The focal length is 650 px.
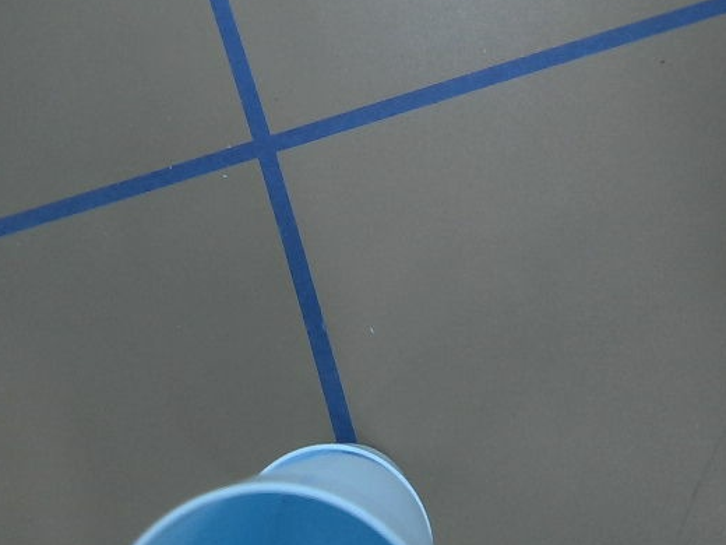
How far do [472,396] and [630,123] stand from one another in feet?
0.542

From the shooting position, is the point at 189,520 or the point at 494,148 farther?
the point at 494,148

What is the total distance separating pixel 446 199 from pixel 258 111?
11.2cm

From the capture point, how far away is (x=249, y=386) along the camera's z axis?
1.089 ft

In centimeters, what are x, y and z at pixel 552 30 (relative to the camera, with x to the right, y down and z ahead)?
(10.2, -13.1, 34.6)

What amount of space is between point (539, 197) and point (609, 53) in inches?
3.47

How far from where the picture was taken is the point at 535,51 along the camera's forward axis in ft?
1.132

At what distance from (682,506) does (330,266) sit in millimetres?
210

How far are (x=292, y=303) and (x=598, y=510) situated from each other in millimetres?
183

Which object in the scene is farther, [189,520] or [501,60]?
[501,60]

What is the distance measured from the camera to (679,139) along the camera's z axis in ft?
1.094

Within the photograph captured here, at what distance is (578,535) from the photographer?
31.1 centimetres

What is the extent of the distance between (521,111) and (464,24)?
0.058 m

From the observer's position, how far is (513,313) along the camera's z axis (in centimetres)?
32.8

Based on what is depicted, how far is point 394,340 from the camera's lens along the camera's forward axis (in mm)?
330

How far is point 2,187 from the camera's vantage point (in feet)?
1.166

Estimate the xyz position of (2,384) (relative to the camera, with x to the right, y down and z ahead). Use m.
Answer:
(-0.187, 0.058, 0.341)

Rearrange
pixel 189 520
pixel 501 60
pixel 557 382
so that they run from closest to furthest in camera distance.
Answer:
1. pixel 189 520
2. pixel 557 382
3. pixel 501 60

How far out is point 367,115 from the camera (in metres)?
0.347

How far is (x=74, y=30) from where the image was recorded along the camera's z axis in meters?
0.365

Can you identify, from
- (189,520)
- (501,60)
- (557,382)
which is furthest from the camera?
(501,60)

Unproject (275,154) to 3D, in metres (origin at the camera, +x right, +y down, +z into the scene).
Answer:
(-0.047, -0.063, 0.348)

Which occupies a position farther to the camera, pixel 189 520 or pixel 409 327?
pixel 409 327
